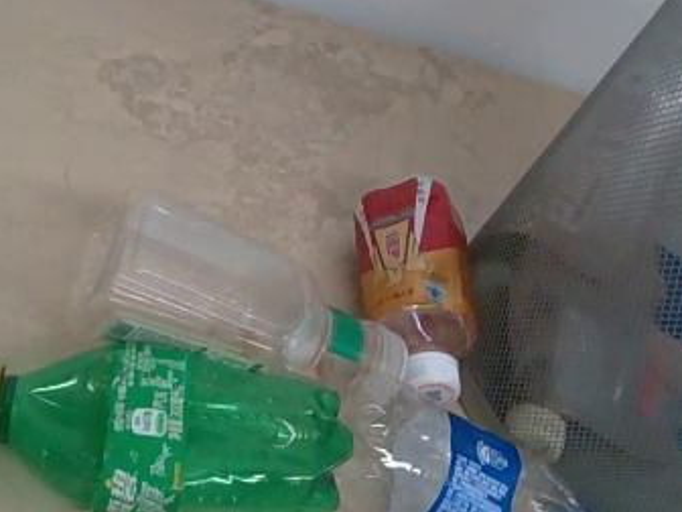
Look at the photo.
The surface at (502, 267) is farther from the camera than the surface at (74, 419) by 15cm.
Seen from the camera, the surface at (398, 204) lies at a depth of 45cm.
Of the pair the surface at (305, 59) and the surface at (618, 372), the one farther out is the surface at (305, 59).
